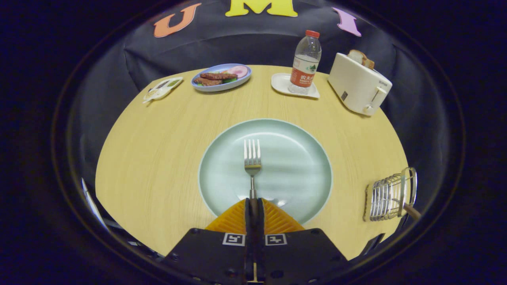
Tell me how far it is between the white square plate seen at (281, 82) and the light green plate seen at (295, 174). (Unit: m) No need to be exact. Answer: 0.33
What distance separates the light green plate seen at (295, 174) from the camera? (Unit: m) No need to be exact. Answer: 0.19
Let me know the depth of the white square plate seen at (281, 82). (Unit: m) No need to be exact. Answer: 0.36
